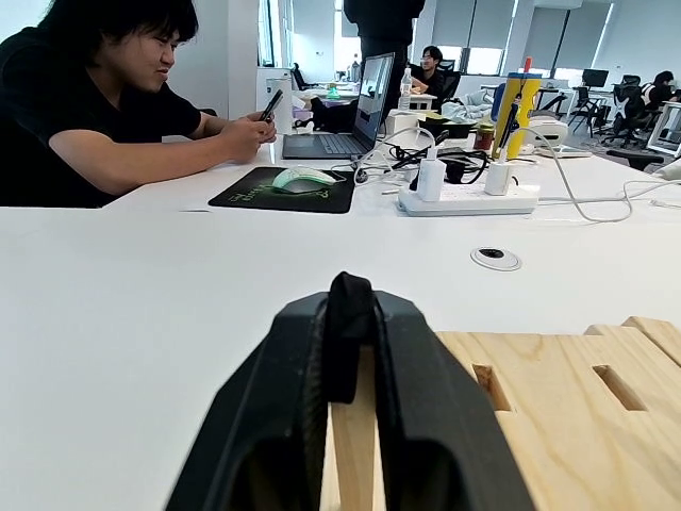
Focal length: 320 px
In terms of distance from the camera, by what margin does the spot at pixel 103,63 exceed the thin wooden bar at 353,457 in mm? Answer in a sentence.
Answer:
I'd say 631 mm.
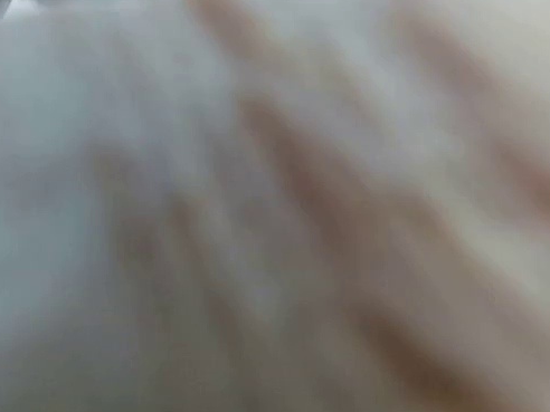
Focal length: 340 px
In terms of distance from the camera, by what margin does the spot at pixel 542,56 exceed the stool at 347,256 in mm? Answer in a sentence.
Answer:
I'd say 23 mm.
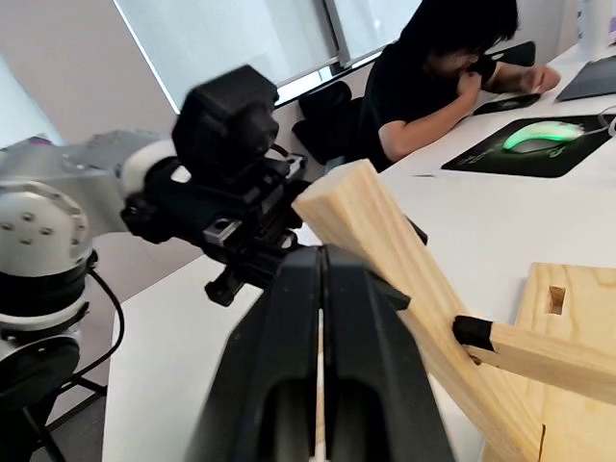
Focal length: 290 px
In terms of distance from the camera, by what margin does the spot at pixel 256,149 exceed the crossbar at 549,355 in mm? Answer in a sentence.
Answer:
I'd say 73 mm.
